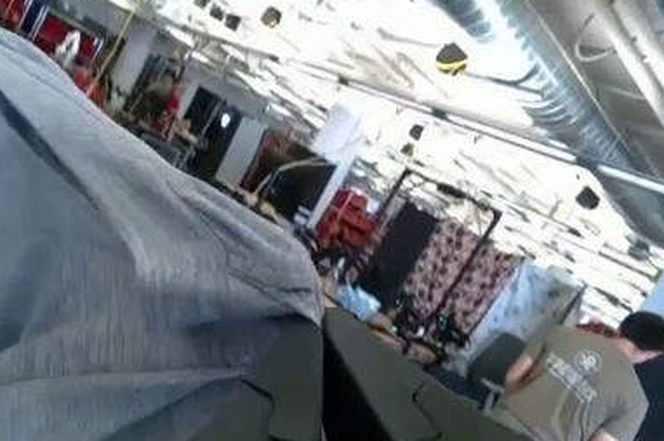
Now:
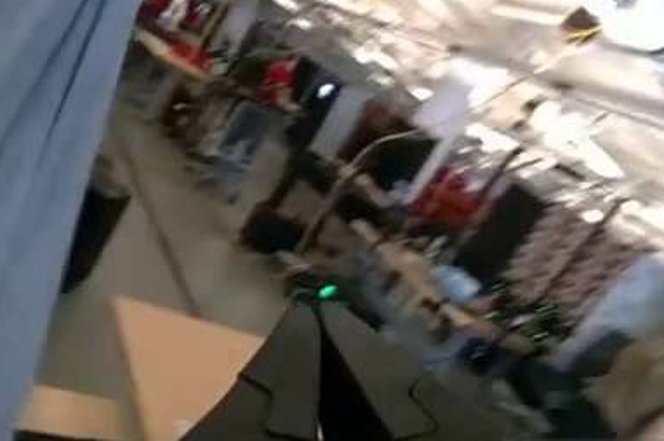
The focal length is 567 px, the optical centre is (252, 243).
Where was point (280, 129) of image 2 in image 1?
[183, 160]
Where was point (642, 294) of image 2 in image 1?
[524, 298]
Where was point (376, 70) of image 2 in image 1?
[272, 100]
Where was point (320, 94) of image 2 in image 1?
[221, 125]
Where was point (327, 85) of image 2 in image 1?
[226, 116]
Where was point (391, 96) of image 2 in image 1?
[289, 124]
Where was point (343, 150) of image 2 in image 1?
[247, 178]
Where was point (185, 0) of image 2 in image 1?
[78, 36]
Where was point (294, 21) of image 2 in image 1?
[190, 55]
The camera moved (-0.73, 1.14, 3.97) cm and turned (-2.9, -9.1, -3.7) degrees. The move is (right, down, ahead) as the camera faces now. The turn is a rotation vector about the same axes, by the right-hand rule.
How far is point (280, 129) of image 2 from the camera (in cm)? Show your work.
In image 1: (183, 160)
Lens distortion: small
Corrected for the turn = (183, 160) rotated by (2.9, 9.1, 3.7) degrees = (280, 130)
Shift in y = 130 - 129 = 1 px, too small to triangulate
Estimated depth ~ 514.8 cm
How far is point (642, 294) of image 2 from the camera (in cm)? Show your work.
In image 1: (524, 298)
Lens distortion: small
Corrected for the turn = (524, 298) rotated by (2.9, 9.1, 3.7) degrees = (640, 295)
Shift in x = 640 - 642 = -2 px, too small to triangulate
Estimated depth ~ 390.7 cm
